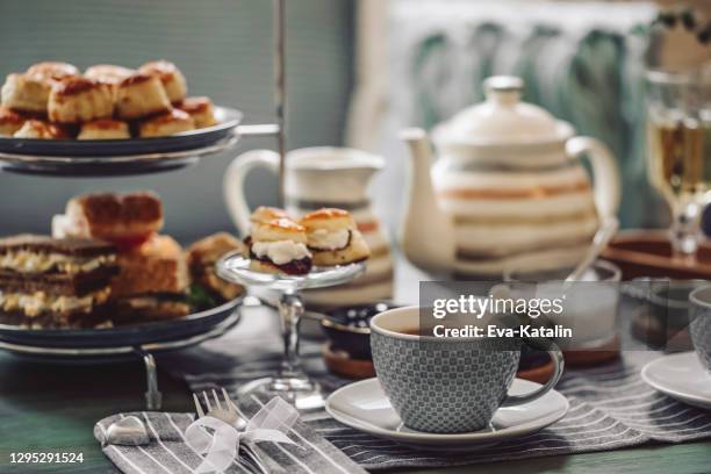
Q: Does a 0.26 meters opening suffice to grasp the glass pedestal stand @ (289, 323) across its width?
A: yes
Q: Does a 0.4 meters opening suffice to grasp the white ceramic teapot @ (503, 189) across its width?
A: yes
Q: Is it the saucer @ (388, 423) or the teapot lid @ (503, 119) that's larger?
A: saucer
